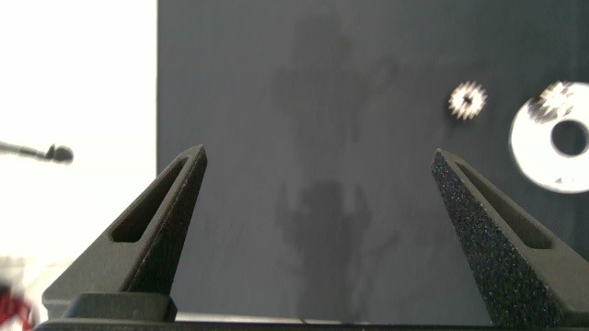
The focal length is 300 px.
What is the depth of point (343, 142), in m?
0.426
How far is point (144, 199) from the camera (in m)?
0.089
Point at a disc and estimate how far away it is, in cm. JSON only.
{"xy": [534, 146], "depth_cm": 39.2}
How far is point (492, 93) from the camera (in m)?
0.406
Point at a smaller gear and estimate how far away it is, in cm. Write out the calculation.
Location: (467, 97)
Endpoints: (453, 114), (480, 87)
Size in the image = √((480 - 453)² + (114 - 87)²) = 38 px
True size ≈ 4.7 cm
Distance from the camera = focal length · true size / size in the image = 300 · 4.7 / 38 = 37.1 cm
